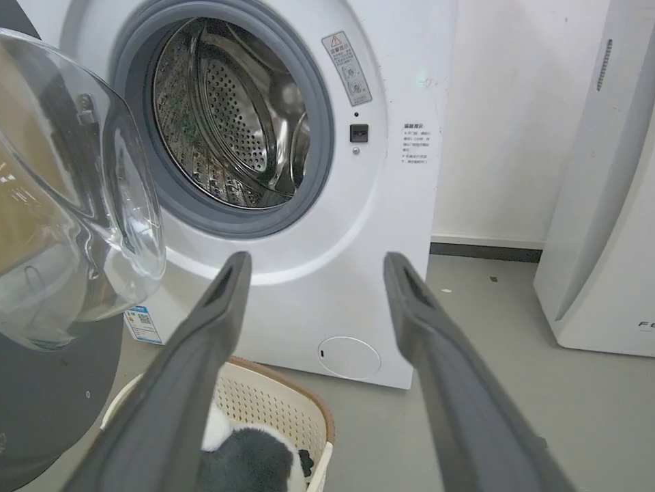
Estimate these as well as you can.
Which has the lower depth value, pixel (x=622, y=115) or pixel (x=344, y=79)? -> Pixel (x=344, y=79).
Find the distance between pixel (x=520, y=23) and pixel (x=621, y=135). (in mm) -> Approximately 359 mm.
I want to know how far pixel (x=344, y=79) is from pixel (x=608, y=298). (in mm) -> Approximately 597 mm.
